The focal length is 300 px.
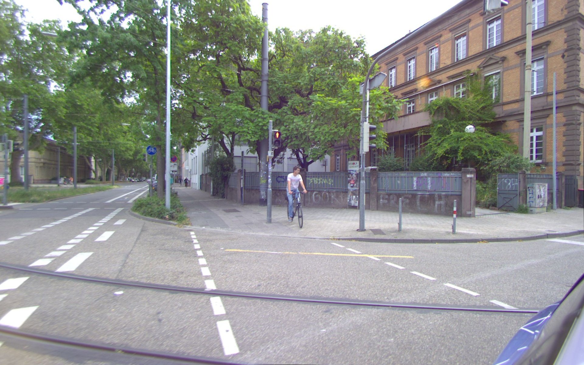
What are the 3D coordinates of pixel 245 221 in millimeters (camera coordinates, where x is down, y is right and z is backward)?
(1481, -1529, -10968)

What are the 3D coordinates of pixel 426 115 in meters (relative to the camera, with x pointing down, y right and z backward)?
(-5.00, 11.27, -24.62)

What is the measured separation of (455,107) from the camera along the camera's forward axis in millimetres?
22053

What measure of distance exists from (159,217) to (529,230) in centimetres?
1249

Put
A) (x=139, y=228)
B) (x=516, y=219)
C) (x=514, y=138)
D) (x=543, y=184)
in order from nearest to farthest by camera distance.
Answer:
(x=139, y=228) < (x=516, y=219) < (x=543, y=184) < (x=514, y=138)

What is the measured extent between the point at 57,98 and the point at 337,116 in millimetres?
37061

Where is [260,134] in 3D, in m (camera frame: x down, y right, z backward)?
(-2.06, -1.33, -14.58)

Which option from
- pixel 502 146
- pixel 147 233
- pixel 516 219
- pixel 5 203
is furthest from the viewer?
pixel 502 146

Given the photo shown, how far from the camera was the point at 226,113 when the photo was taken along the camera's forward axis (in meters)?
15.0

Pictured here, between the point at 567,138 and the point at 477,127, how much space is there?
15.9 ft

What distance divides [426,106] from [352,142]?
14.3 metres

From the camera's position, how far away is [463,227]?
9982 mm

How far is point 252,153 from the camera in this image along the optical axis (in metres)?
15.0

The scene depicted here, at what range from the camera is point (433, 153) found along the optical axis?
863 inches

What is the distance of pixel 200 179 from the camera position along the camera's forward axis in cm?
3765

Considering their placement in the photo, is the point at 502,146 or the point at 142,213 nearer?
the point at 142,213

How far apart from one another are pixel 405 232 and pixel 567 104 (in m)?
17.5

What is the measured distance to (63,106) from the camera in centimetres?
3748

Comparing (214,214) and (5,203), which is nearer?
(214,214)

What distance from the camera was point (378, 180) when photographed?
13.8m

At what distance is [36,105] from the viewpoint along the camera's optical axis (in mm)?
35526

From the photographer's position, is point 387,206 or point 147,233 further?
point 387,206

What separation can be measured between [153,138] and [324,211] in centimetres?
878
